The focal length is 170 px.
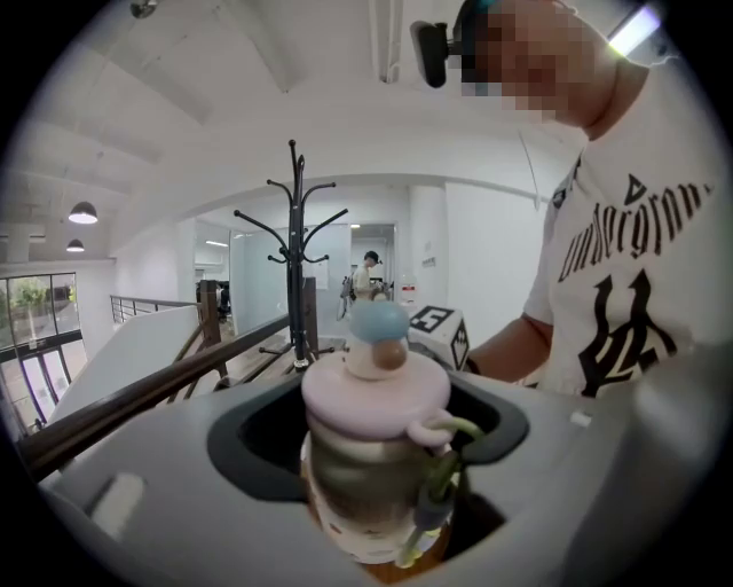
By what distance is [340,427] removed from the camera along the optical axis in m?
0.06

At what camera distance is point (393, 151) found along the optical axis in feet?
4.16

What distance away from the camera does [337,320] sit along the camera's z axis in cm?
348.6

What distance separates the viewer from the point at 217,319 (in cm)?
174.4

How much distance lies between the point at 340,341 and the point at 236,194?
2978 millimetres

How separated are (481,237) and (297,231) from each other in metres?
1.50

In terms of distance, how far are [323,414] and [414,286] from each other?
109.05 inches

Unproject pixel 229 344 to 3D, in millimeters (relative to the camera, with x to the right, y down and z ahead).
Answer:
(-599, 228, 602)

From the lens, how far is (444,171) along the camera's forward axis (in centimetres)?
125.8

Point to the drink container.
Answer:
[372,459]

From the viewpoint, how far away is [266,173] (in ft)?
4.42

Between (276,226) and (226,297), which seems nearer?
(276,226)

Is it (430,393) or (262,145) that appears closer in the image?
(430,393)

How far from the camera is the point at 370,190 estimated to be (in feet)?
10.32

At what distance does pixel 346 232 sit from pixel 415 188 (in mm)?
1518

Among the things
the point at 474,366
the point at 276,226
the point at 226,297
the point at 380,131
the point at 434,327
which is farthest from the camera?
the point at 226,297

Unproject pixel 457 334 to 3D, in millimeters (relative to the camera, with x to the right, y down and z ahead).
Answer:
(100, 49, 183)

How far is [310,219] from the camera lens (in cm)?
324.1
